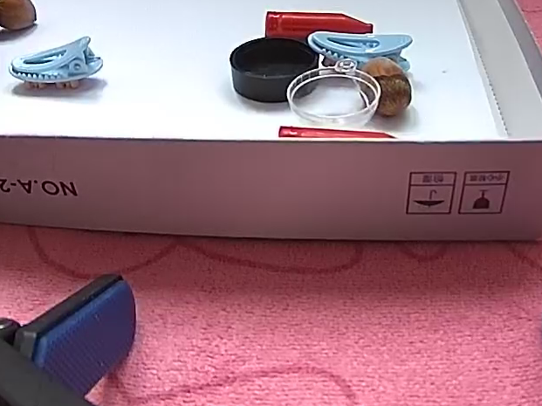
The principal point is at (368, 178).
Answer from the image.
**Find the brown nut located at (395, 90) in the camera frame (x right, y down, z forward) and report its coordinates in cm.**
(1.6, -1.3, 22.1)

